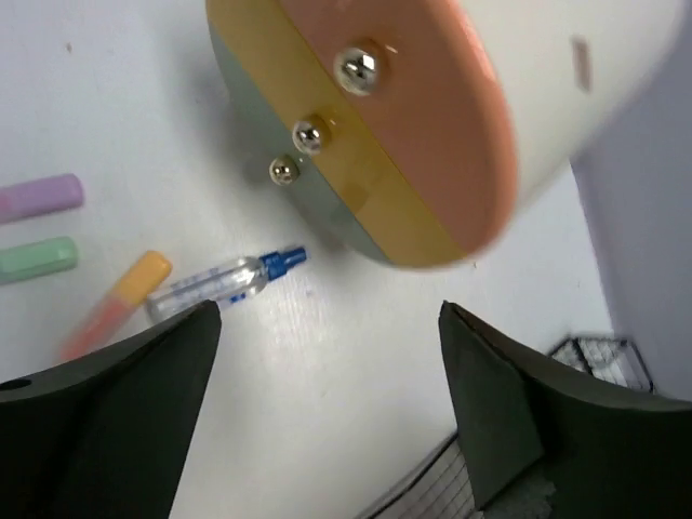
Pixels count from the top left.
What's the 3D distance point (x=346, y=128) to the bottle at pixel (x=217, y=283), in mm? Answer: 169 mm
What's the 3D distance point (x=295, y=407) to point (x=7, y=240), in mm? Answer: 255 mm
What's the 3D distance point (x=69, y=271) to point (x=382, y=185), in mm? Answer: 247 mm
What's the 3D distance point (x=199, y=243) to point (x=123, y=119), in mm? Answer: 116 mm
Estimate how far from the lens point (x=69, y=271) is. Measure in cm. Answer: 31.7 cm
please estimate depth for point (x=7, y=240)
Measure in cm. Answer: 30.5 cm
